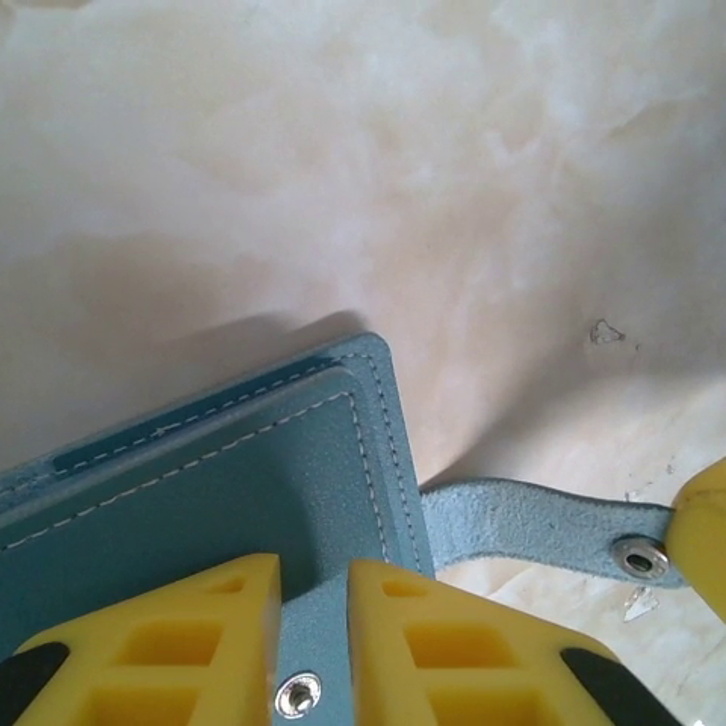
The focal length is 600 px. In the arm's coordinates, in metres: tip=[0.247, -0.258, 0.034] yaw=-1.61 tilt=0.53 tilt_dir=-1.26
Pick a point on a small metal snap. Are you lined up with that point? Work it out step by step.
Small metal snap: pixel (298, 693)
Where the gripper would land: (306, 574)
Gap right in the image ≈ -0.001 m
Gap up in the image ≈ -0.023 m
Image right, in the arm's axes = (cos(yaw), sin(yaw)) = (cos(-1.61), sin(-1.61)) = (-0.039, -0.999)
Image up, in the arm's axes = (-sin(yaw), cos(yaw)) = (0.999, -0.039)
Move = gap right · image right + gap up · image up = -0.001 · (-0.039, -0.999) + (-0.023) · (0.999, -0.039) = (-0.023, 0.002) m
Goal = tip + move = (0.247, -0.258) + (-0.023, 0.002) = (0.224, -0.256) m
Length of the move = √((-0.023)² + 0.002²) = 0.023 m
Lined up (within 0.02 m)? 0.023 ≥ 0.02, so no
